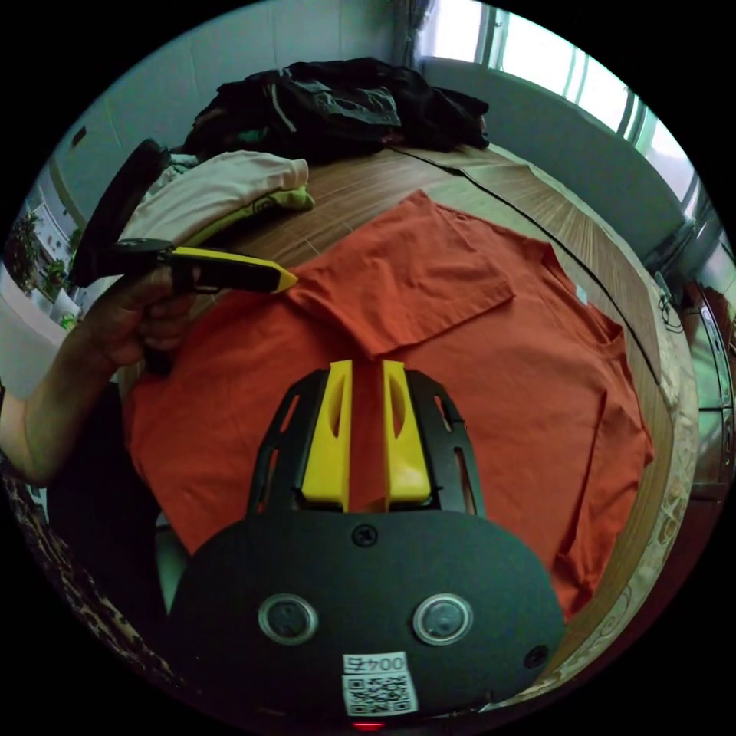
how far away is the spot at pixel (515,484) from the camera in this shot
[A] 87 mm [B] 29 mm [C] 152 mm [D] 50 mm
C
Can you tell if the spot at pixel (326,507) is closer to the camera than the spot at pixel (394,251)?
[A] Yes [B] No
A
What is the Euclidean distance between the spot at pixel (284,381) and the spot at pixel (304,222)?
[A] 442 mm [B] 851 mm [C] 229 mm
C
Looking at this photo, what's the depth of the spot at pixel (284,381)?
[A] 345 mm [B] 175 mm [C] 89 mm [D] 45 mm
B
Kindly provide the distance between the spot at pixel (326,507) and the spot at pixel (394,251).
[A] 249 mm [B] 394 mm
A
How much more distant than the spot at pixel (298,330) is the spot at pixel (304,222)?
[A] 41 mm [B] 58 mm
B
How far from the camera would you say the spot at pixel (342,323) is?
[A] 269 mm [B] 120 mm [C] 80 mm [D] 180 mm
D
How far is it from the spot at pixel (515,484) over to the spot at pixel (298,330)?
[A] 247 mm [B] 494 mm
A
